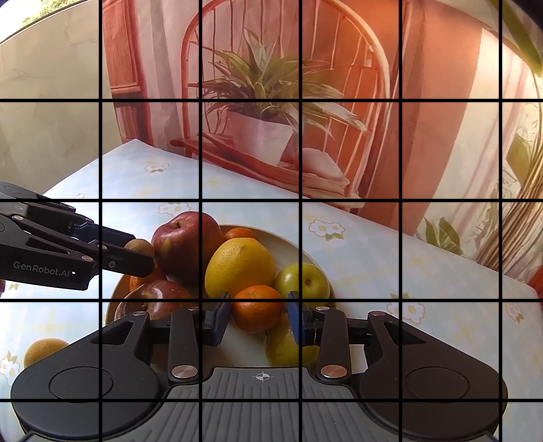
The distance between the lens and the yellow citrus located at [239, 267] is 0.186 meters.
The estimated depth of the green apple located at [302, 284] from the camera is 0.191 meters.
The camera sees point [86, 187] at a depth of 0.373 meters.
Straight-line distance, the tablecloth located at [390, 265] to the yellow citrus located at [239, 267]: 0.187 meters.
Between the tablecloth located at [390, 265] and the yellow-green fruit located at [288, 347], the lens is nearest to the yellow-green fruit.
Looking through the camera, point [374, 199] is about 0.409 meters away.
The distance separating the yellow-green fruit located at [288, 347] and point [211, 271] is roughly 0.085 meters.
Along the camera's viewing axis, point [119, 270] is 0.158 meters out.
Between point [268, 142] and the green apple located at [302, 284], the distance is 0.323 meters.
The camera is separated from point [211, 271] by 0.193 meters.
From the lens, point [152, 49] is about 0.414 meters away.
